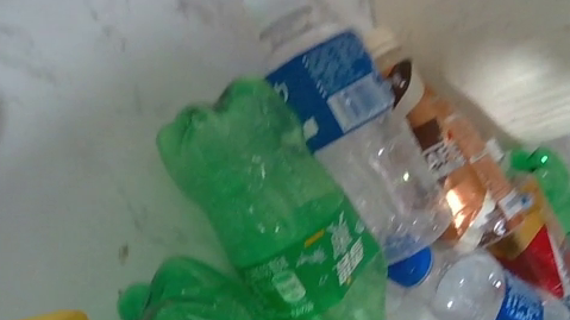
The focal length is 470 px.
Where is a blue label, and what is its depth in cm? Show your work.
Pixel: (333, 87)
Edge pixels: (308, 50), (356, 128)
Size in the image = sqrt((356 - 308)^2 + (128 - 50)^2) = 92 px
Physical size ≈ 4.5 cm
Distance from the camera = focal length * physical size / size in the image = 470 * 4.5 / 92 = 23.0 cm
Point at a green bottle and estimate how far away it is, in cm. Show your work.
Pixel: (299, 245)
Edge pixels: (238, 268), (344, 195)
Size in the image = sqrt((344 - 238)^2 + (268 - 195)^2) = 129 px
Physical size ≈ 5.5 cm
Distance from the camera = focal length * physical size / size in the image = 470 * 5.5 / 129 = 20.0 cm
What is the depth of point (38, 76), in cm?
19.0
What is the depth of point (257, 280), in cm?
19.3
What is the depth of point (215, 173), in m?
0.189
